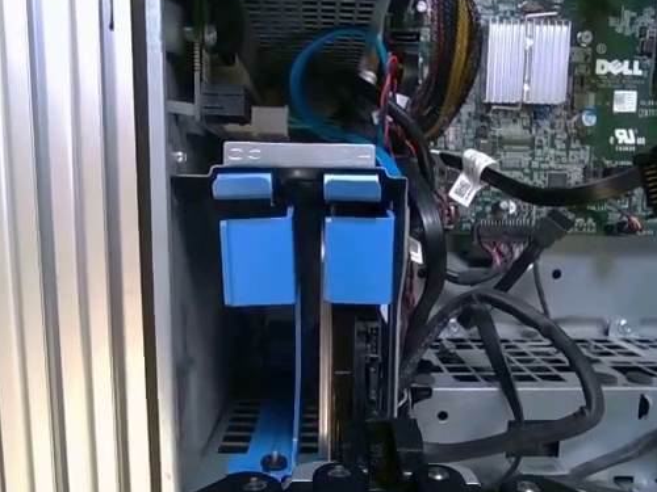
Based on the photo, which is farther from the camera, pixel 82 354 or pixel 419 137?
pixel 82 354

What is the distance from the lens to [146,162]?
0.139 meters

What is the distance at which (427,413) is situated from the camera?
21.8 cm

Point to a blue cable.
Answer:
(298, 83)

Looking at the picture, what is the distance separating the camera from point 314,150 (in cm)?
15.2

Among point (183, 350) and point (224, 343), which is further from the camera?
point (224, 343)

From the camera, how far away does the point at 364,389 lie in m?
0.164

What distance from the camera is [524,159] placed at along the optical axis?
0.947ft

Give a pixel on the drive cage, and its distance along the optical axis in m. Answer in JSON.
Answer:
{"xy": [301, 156], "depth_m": 0.152}

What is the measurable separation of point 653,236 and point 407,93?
0.569ft

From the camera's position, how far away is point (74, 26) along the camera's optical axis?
0.301m

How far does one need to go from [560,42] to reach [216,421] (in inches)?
10.04

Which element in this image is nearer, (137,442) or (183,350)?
(183,350)

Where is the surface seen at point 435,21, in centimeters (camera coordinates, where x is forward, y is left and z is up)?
(21.2, -4.3, 9.0)

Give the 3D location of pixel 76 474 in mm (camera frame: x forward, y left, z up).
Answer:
(318, 158, -144)

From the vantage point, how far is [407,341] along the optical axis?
0.685 feet

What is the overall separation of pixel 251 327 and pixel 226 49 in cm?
16.6

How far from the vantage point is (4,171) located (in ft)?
0.994

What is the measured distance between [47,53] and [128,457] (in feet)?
0.803

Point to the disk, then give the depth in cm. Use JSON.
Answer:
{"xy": [358, 256], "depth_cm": 15.5}
